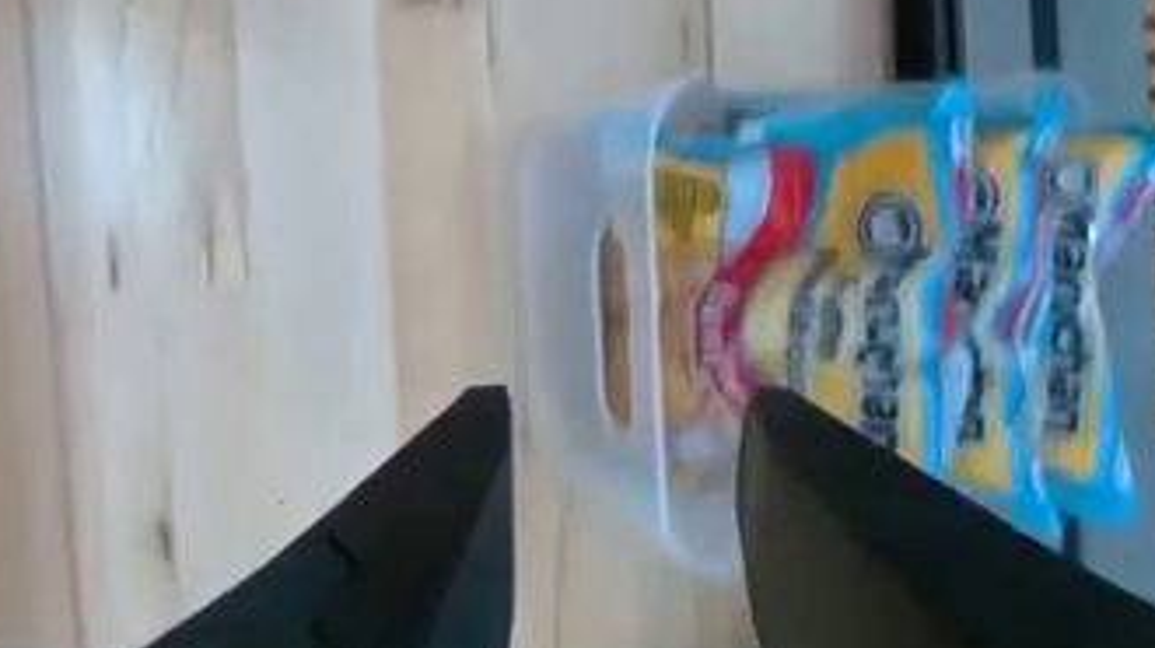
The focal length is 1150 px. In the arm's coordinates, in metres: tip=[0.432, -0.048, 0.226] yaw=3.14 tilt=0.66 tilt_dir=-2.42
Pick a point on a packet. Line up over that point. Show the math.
Packet: at (1111, 166)
Where the gripper would land: (128, 353)
Error right in the picture: about 0.294 m
Error up in the picture: about 0.060 m
Picture right, in the arm's axes = (cos(yaw), sin(yaw)) = (cos(3.14), sin(3.14)) = (-1.000, 0.002)
Picture up, in the arm's axes = (-sin(yaw), cos(yaw)) = (-0.002, -1.000)
Move = error right * picture right + error up * picture up = 0.294 * (-1.000, 0.002) + 0.060 * (-0.002, -1.000) = (-0.294, -0.059) m
Target = tip + move = (0.432, -0.048) + (-0.294, -0.059) = (0.138, -0.107) m
Length of the move = sqrt((-0.294)^2 + (-0.059)^2) = 0.300 m
Already lined up (within 0.02 m)? 0.300 >= 0.02, so no
